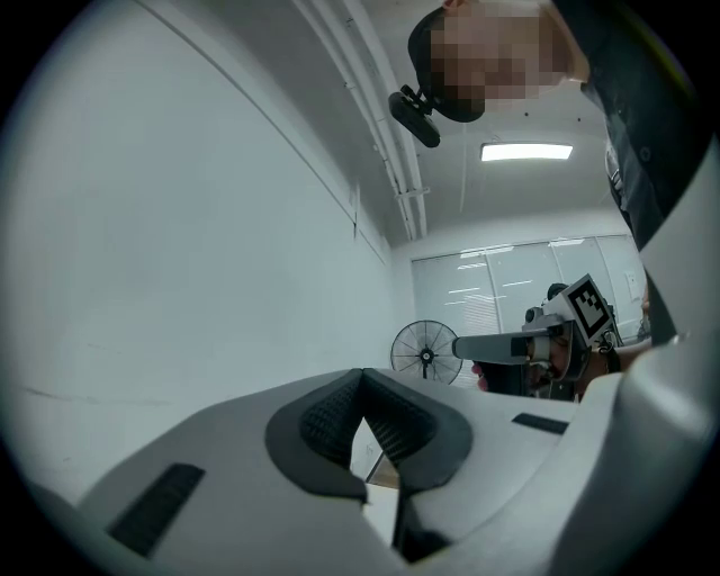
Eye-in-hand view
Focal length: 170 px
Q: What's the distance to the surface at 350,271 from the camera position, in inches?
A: About 47.6 in.
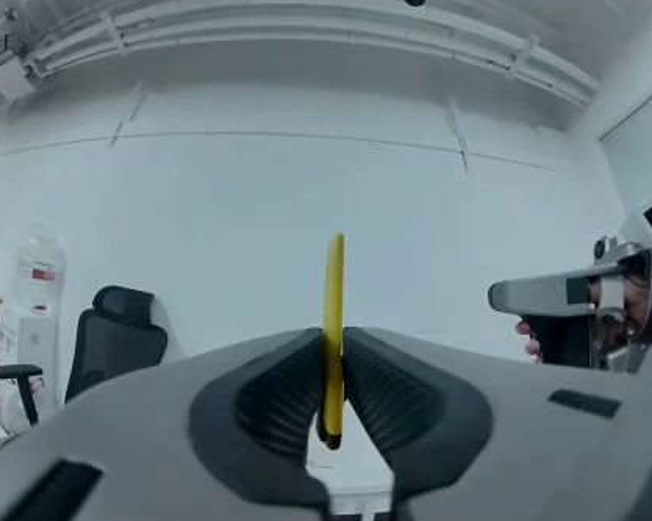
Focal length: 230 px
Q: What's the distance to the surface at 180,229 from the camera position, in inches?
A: About 47.0 in.
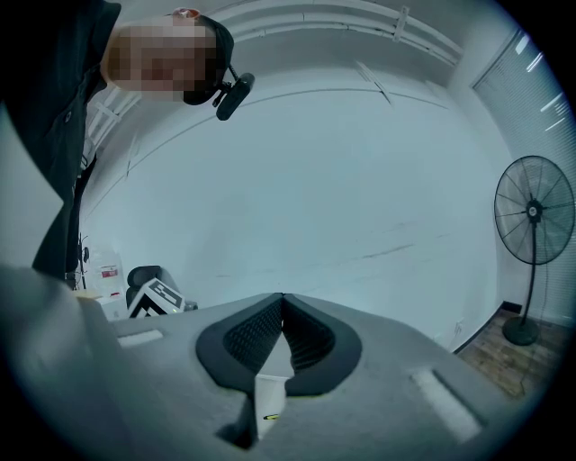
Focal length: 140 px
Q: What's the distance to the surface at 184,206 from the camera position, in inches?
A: About 29.0 in.
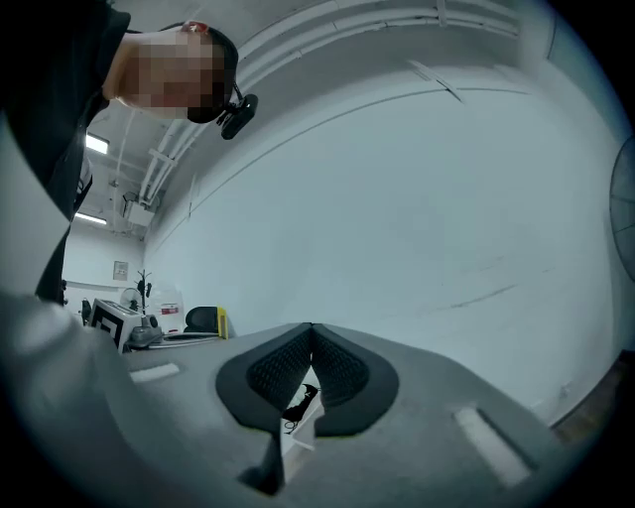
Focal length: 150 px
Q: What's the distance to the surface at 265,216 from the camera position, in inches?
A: About 33.4 in.
